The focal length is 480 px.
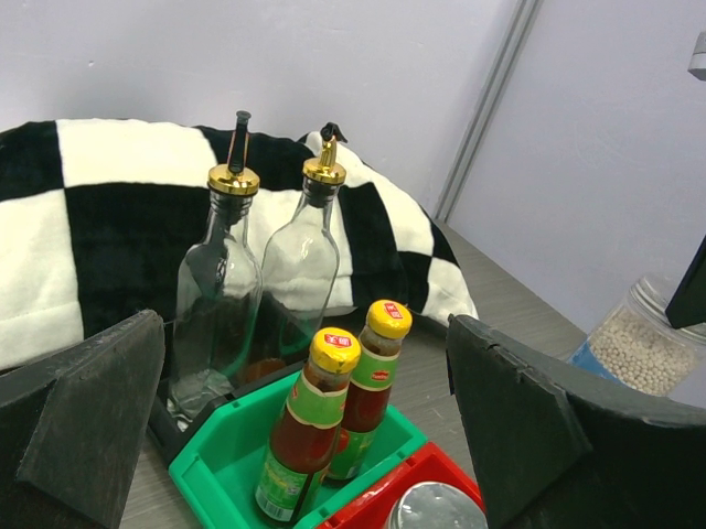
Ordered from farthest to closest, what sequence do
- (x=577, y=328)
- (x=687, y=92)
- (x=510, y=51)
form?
(x=510, y=51) → (x=577, y=328) → (x=687, y=92)

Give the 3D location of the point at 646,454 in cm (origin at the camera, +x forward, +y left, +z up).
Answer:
(6.4, -3.8, -2.5)

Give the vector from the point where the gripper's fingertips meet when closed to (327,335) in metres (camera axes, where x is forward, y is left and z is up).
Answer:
(0.169, 0.003, -0.029)

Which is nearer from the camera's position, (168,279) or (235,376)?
(235,376)

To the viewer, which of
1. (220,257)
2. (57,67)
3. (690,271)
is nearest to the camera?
(690,271)

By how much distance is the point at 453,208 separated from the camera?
1050 millimetres

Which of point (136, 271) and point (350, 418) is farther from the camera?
point (136, 271)

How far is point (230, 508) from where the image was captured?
348 mm

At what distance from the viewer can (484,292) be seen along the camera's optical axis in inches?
32.89

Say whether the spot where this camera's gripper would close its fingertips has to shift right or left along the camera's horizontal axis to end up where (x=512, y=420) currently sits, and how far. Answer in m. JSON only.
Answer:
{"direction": "right", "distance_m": 0.049}

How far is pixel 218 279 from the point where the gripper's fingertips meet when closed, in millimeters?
207

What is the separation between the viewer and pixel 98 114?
61.0cm

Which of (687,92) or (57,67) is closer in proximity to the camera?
(57,67)

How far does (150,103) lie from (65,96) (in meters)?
0.11

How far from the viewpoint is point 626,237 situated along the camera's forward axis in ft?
2.52

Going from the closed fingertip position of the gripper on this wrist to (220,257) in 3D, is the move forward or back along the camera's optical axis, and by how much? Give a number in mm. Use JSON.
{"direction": "forward", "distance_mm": 188}

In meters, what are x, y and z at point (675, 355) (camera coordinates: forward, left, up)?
(0.311, -0.200, -0.057)

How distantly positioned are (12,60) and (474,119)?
0.78 m

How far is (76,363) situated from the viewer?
9.5cm

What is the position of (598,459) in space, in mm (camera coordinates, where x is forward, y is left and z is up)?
(75, -37, -30)

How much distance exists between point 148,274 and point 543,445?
0.42 metres

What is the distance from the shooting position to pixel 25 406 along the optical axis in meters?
0.07

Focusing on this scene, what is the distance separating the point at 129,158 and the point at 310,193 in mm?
208

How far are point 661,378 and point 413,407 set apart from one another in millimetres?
286

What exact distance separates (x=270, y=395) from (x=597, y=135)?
2.237ft

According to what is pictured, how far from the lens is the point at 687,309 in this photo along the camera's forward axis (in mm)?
292

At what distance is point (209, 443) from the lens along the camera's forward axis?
37.9 centimetres
